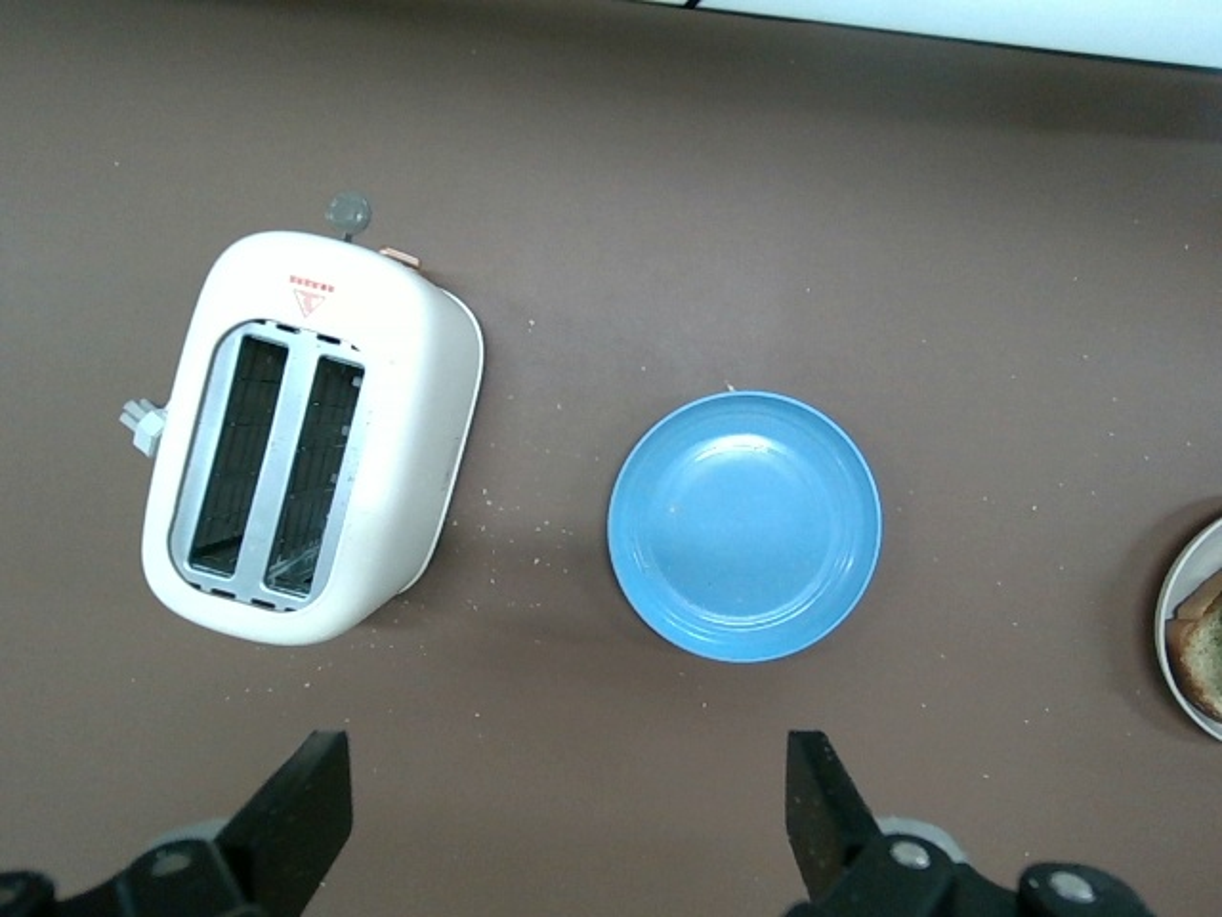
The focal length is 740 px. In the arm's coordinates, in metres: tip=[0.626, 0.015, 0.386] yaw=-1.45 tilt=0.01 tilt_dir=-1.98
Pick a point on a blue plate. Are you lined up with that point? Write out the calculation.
Blue plate: pixel (745, 524)
Spot straight below the gripper: (601, 501)
Offset right in the image ~ 0.107 m
Offset up in the image ~ -0.019 m
Image right, in the arm's axes = (cos(yaw), sin(yaw)) = (cos(-1.45), sin(-1.45)) = (0.121, -0.993)
Image up, in the arm's axes = (-sin(yaw), cos(yaw)) = (0.993, 0.121)
Move = offset right * image right + offset up * image up = 0.107 * (0.121, -0.993) + (-0.019) * (0.993, 0.121) = (-0.006, -0.109) m
Target = tip + move = (0.626, 0.015) + (-0.006, -0.109) = (0.620, -0.094) m
Length of the move = sqrt((-0.006)**2 + (-0.109)**2) = 0.109 m
Lined up (within 0.02 m)? 0.109 >= 0.02, so no
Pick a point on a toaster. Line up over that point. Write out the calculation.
Toaster: pixel (308, 438)
Spot straight below the gripper: (601, 501)
Offset right in the image ~ -0.159 m
Offset up in the image ~ 0.058 m
Image right, in the arm's axes = (cos(yaw), sin(yaw)) = (cos(-1.45), sin(-1.45)) = (0.121, -0.993)
Image up, in the arm's axes = (-sin(yaw), cos(yaw)) = (0.993, 0.121)
Move = offset right * image right + offset up * image up = -0.159 * (0.121, -0.993) + 0.058 * (0.993, 0.121) = (0.038, 0.165) m
Target = tip + move = (0.626, 0.015) + (0.038, 0.165) = (0.664, 0.180) m
Length of the move = sqrt(0.038**2 + 0.165**2) = 0.169 m
Lined up before the move (within 0.02 m)? 0.169 >= 0.02, so no
